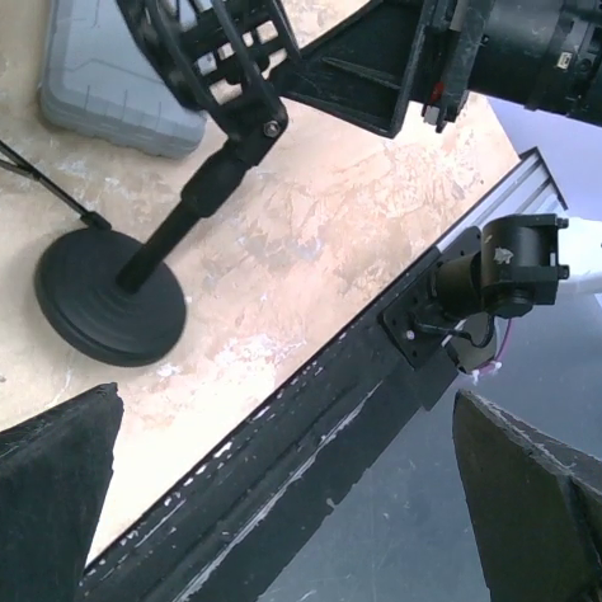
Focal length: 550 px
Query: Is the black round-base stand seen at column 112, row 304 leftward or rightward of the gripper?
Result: left
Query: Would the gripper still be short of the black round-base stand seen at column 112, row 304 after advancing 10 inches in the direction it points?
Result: no
